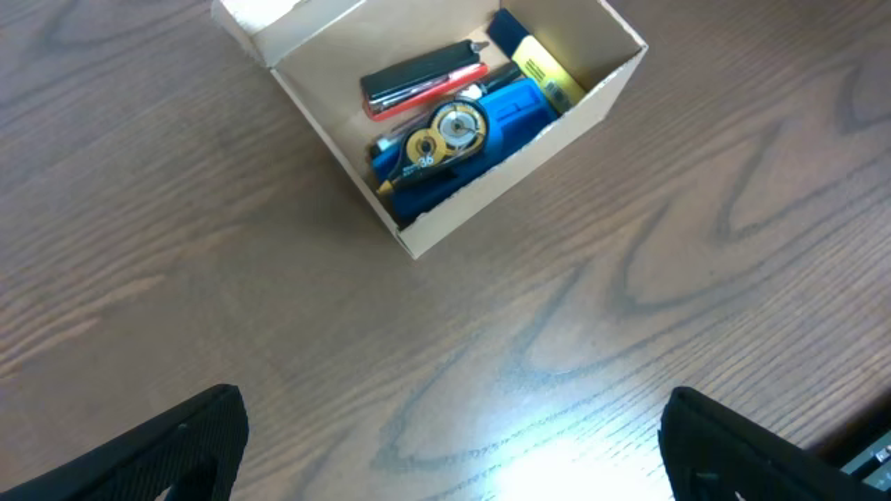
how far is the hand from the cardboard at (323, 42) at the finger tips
approximately 27 centimeters

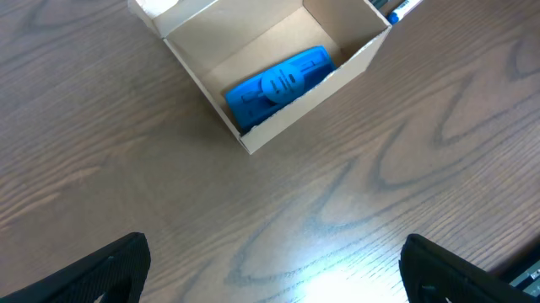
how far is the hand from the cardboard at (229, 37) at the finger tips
approximately 31 centimeters

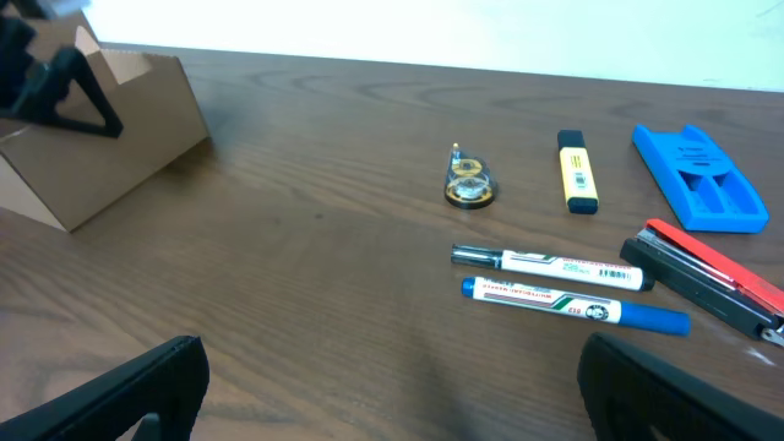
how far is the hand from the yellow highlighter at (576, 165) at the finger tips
approximately 33 centimeters

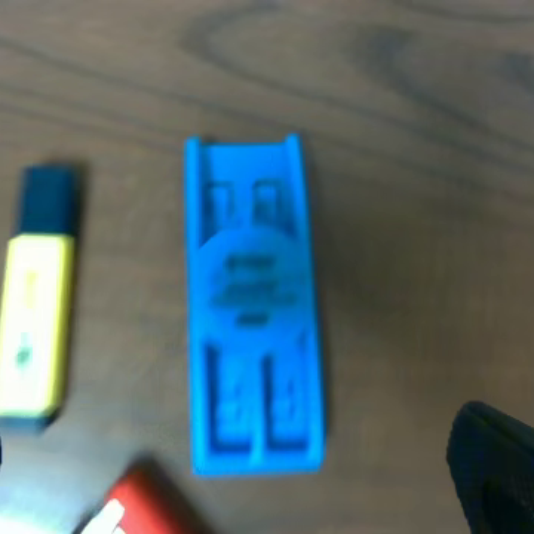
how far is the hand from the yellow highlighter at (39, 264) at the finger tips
approximately 15 centimeters

